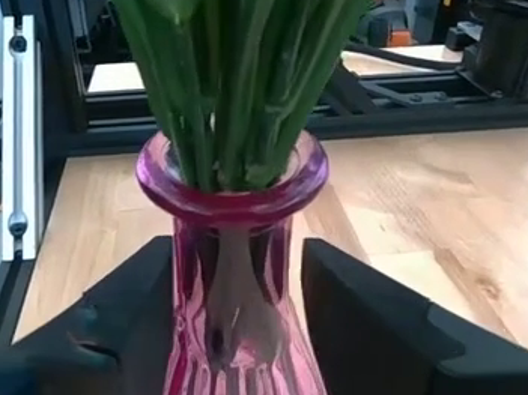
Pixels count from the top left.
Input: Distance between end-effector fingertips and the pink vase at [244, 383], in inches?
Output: 1.1 inches.
